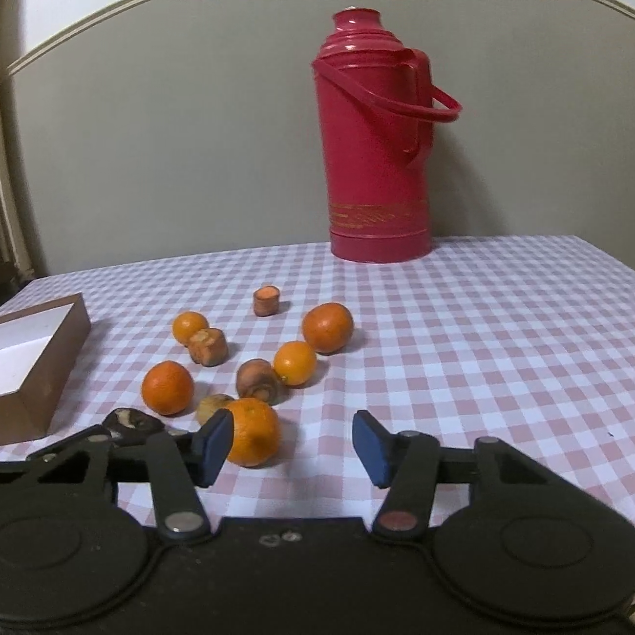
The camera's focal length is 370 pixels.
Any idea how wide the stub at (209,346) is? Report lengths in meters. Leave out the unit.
0.033
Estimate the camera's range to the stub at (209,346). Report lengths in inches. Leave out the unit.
11.5
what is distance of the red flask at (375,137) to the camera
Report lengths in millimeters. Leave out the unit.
396
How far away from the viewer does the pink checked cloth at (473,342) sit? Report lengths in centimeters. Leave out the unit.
27.8
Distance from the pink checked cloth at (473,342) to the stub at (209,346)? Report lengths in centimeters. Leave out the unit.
21.9
